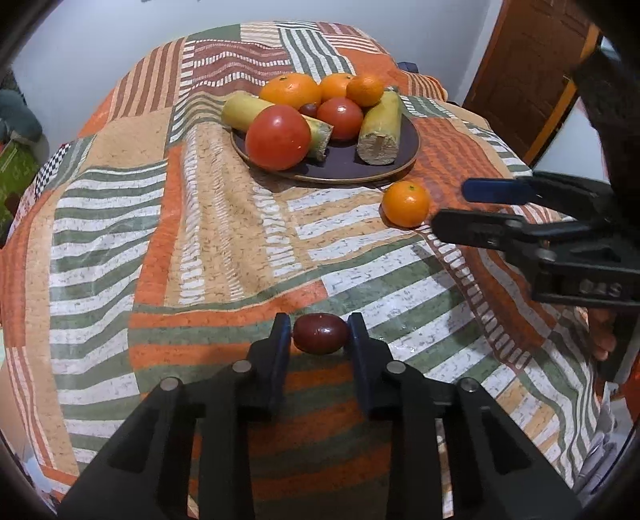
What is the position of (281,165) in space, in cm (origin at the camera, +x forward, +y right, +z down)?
(16.1, -2.7, -6.4)

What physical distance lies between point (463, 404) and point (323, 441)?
5.4cm

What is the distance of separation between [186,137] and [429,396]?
277mm

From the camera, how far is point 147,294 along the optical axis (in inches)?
4.75

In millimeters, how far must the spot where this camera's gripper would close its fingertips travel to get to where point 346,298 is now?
19

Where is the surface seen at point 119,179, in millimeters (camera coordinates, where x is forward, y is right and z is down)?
(177, -204, -80)

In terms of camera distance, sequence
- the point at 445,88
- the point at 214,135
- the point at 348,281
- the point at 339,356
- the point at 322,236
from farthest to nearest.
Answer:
the point at 445,88
the point at 214,135
the point at 322,236
the point at 348,281
the point at 339,356

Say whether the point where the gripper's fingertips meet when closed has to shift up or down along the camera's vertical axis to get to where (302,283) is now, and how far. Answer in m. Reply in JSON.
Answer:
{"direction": "up", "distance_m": 0.020}

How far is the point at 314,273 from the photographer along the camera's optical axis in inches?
5.61

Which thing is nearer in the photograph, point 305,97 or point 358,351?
point 358,351

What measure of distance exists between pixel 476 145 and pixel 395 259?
23.9 centimetres

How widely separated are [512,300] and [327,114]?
219mm

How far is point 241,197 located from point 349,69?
34.9cm

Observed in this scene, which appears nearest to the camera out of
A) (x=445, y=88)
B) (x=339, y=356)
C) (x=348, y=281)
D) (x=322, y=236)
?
(x=339, y=356)

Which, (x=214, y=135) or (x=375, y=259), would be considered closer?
(x=375, y=259)

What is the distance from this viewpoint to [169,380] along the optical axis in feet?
0.204

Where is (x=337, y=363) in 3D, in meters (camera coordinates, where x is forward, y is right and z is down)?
(0.112, 0.008, 0.051)

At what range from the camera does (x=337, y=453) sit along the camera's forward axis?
0.072m

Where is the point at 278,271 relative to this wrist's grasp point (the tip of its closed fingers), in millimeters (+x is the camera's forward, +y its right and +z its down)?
(13, -25, -27)

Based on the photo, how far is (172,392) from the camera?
0.057 metres

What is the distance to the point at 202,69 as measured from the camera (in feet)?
0.879

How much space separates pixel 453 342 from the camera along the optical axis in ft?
0.386

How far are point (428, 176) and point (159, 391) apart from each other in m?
0.236

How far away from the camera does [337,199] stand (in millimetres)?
178

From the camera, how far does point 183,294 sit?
0.134 metres

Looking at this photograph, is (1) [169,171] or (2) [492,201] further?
(1) [169,171]

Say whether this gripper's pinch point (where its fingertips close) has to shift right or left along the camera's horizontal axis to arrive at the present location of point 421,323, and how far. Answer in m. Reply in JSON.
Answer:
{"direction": "right", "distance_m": 0.057}
